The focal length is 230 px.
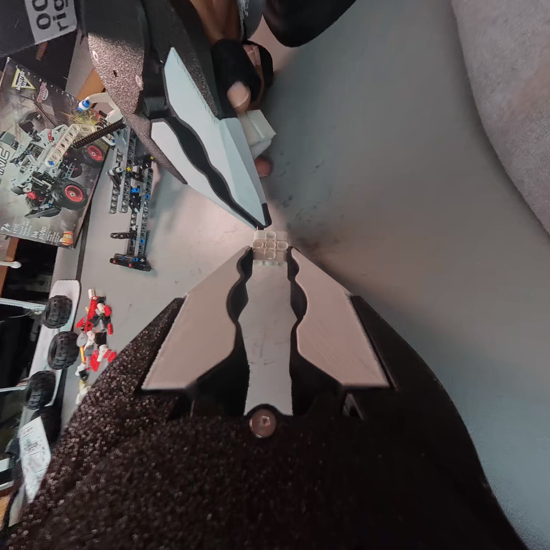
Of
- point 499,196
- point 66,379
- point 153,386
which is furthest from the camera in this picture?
point 66,379

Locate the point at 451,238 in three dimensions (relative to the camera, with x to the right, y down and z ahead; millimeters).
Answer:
(90, -18, 117)

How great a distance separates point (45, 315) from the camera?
39.4cm

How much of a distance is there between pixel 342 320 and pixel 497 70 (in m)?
0.13

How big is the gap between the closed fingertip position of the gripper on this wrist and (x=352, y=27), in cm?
18.5

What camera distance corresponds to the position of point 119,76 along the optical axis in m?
0.15

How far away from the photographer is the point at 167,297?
0.823 ft

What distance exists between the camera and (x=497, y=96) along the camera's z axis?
0.10 meters

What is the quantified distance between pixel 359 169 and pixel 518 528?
0.18m

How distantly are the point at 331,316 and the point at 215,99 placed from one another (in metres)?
0.12

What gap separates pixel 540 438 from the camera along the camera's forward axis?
0.09 m

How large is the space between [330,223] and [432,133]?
7.4cm

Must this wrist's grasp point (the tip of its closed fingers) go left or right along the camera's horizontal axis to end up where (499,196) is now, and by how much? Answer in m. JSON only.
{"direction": "right", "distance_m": 0.106}

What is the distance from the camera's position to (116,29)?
4.99 inches

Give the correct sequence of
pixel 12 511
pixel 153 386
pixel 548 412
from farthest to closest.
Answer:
pixel 12 511 → pixel 548 412 → pixel 153 386

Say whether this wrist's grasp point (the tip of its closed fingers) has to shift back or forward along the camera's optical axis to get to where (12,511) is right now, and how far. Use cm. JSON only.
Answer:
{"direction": "forward", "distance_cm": 23.2}

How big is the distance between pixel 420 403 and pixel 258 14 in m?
0.27

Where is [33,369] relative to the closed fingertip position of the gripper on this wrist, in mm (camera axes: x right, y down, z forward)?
(-469, 198, 294)

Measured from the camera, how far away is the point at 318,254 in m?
0.16

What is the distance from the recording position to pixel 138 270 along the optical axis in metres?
0.30

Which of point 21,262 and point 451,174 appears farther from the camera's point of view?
point 21,262

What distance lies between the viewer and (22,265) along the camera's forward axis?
150.8cm

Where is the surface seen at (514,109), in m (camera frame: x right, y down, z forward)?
(0.102, -0.071, 0.099)

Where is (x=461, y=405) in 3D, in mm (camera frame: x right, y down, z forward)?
(84, 59, 104)

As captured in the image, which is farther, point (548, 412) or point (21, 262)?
point (21, 262)

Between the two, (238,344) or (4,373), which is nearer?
(238,344)

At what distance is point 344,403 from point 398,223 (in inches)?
4.27
